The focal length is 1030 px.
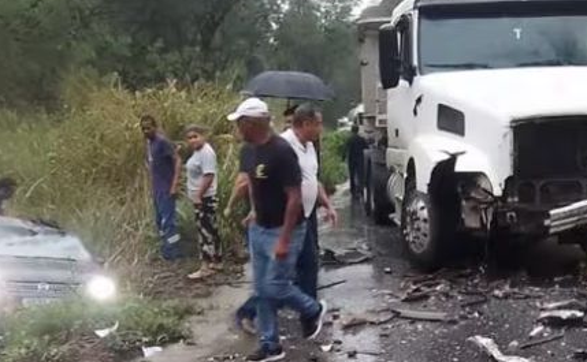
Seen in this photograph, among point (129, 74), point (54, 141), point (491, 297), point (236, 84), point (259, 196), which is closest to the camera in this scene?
point (259, 196)

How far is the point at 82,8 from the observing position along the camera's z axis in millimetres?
27247

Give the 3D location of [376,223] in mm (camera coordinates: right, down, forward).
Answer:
(1253, 637, 15786)

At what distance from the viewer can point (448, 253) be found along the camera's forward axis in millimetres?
10318

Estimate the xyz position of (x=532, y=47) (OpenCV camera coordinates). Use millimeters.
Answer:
(2453, -1382, 10784)

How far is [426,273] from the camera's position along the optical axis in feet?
34.6

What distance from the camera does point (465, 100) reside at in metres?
10.0

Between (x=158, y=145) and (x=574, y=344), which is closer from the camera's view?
(x=574, y=344)

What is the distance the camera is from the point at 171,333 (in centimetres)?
818

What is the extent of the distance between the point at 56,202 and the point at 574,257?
6798mm

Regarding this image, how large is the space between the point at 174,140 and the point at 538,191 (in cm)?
733

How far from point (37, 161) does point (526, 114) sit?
853 cm

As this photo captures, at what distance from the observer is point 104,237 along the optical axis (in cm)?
1227

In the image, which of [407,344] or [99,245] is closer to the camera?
[407,344]

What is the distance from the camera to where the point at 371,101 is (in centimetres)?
1605

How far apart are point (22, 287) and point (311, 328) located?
2.68 m

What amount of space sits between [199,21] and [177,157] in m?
22.2

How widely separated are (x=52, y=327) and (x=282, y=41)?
115ft

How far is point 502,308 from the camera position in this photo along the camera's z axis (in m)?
8.66

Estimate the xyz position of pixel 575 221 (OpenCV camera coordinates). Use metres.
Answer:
(2.42, 0.35, 9.14)

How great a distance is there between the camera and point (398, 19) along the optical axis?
38.5 ft

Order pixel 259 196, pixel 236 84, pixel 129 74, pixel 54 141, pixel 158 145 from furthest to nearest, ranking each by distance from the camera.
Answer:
pixel 129 74, pixel 236 84, pixel 54 141, pixel 158 145, pixel 259 196

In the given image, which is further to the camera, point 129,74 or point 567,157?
point 129,74
